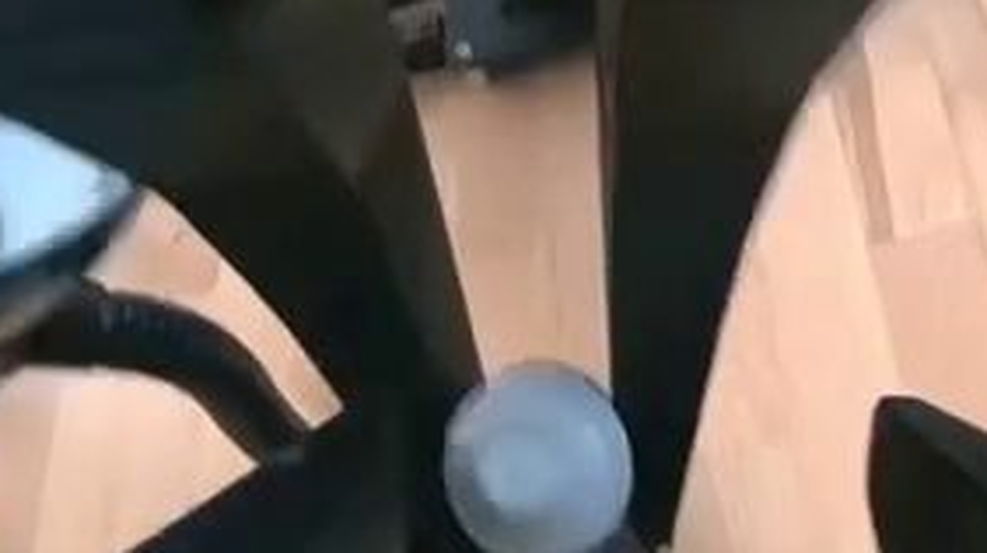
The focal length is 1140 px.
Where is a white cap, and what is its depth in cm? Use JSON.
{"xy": [533, 442], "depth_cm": 10.1}
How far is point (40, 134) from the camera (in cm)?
9.3
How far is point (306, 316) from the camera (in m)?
0.111
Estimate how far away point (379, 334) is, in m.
0.113
